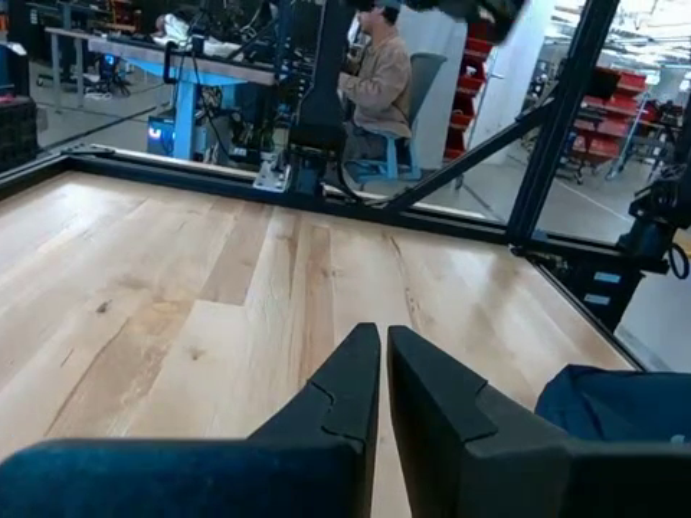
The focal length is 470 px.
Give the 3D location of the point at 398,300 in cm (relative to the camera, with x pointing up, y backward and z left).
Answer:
(-4.6, -52.4, -5.9)

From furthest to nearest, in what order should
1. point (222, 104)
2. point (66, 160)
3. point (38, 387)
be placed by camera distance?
point (222, 104)
point (66, 160)
point (38, 387)

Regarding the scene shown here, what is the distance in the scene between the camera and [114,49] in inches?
84.34

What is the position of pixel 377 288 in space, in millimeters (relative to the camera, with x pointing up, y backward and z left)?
(-34, -539, -37)

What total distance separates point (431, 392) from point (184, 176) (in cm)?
75.4

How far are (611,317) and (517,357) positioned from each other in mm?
484

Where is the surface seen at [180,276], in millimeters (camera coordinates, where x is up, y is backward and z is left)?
(-19, -474, 169)

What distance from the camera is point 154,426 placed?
28.9cm

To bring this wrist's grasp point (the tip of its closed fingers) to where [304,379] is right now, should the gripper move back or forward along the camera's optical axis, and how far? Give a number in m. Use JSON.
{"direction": "forward", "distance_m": 0.252}

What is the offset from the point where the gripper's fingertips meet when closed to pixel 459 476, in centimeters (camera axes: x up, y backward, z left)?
(-0.9, 4.9, -0.6)

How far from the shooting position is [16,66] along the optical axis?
334.7 centimetres

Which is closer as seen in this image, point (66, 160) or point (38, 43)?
point (66, 160)

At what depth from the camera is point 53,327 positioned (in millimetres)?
360

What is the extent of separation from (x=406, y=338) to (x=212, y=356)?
0.303 m

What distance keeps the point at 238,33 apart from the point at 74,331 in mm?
2448

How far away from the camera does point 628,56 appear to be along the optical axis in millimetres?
4117

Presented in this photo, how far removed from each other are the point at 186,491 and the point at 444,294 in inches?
21.37

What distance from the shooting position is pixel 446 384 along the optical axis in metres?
0.073

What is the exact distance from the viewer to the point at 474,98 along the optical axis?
3.845 meters

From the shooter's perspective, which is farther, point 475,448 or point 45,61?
point 45,61

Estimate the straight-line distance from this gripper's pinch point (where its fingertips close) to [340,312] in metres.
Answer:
0.363

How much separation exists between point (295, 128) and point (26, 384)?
51.7cm

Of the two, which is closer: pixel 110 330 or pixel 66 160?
pixel 110 330

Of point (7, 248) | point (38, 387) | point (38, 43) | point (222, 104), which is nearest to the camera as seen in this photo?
point (38, 387)

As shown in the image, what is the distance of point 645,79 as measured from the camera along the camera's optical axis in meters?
4.118

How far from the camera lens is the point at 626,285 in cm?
80.6

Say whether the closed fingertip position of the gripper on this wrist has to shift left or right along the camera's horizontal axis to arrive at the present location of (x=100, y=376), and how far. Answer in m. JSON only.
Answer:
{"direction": "left", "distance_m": 0.180}
